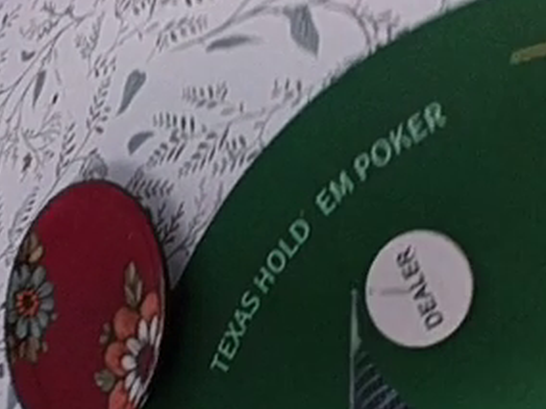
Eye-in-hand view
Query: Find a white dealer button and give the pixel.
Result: <416, 287>
